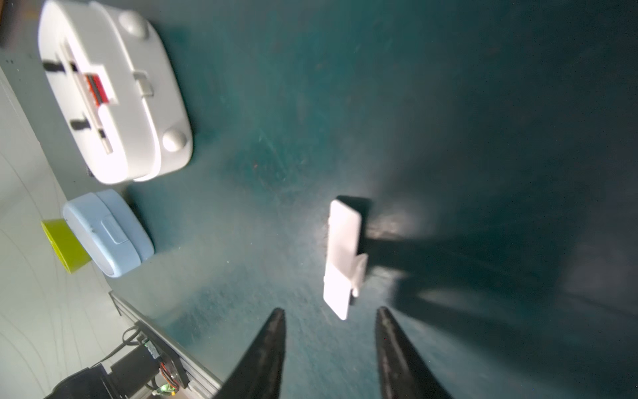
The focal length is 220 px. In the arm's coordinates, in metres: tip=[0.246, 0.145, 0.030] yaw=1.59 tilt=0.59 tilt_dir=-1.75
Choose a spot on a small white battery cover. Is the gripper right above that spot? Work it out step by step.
Small white battery cover: at (341, 255)
Spot straight below the gripper: (346, 293)
Error right in the picture: about -0.004 m
Error up in the picture: about 0.019 m
Picture right, in the arm's axes = (cos(yaw), sin(yaw)) = (cos(1.59), sin(1.59)) = (-0.019, 1.000)
Picture up, in the arm's axes = (-sin(yaw), cos(yaw)) = (-1.000, -0.019)
Move = error right * picture right + error up * picture up = -0.004 * (-0.019, 1.000) + 0.019 * (-1.000, -0.019) = (-0.019, -0.004) m
New position = tip + move = (0.246, 0.145) + (-0.019, -0.004) = (0.227, 0.141) m
Distance to move = sqrt((-0.019)^2 + (-0.004)^2) = 0.019 m
Lined up (within 0.02 m)? 0.019 < 0.02, so yes
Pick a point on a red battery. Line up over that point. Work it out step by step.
Red battery: at (96, 88)
Spot straight below the gripper: (346, 293)
Error right in the picture: about -0.134 m
Error up in the picture: about 0.089 m
Picture right, in the arm's axes = (cos(yaw), sin(yaw)) = (cos(1.59), sin(1.59)) = (-0.019, 1.000)
Picture up, in the arm's axes = (-sin(yaw), cos(yaw)) = (-1.000, -0.019)
Move = error right * picture right + error up * picture up = -0.134 * (-0.019, 1.000) + 0.089 * (-1.000, -0.019) = (-0.086, -0.136) m
New position = tip + move = (0.246, 0.145) + (-0.086, -0.136) = (0.160, 0.009) m
Distance to move = sqrt((-0.086)^2 + (-0.136)^2) = 0.161 m
Lined up before moving (within 0.02 m)? 0.161 >= 0.02, so no
